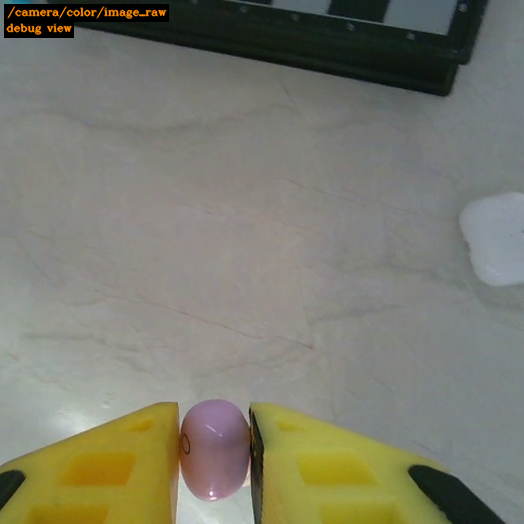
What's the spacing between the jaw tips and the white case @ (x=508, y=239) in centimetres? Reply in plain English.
The white case @ (x=508, y=239) is 26.4 centimetres away.
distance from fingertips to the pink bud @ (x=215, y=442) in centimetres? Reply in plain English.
roughly 0.8 centimetres
